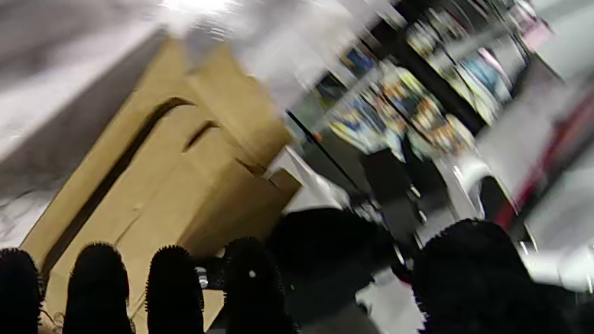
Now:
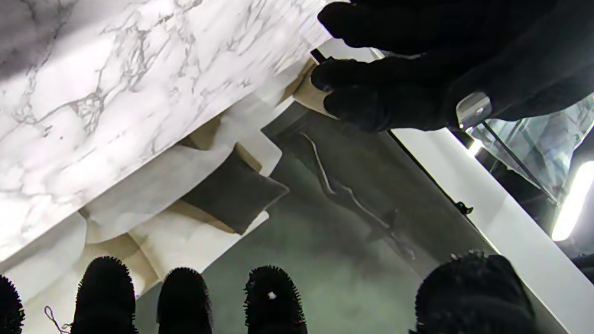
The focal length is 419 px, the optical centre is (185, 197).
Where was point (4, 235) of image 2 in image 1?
out of view
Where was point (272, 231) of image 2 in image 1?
out of view
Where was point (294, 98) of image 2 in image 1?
hidden
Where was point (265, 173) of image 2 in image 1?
hidden
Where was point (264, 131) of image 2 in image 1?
hidden
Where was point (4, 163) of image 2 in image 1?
out of view
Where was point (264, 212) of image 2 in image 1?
hidden
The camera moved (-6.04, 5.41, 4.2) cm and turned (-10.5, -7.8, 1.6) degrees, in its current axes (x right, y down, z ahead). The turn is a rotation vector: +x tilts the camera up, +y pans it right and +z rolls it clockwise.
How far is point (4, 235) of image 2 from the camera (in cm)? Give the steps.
In image 1: out of view, so can't triangulate
Depth ≈ 36.9 cm
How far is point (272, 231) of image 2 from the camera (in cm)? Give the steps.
In image 1: out of view, so can't triangulate
Depth ≈ 90.7 cm
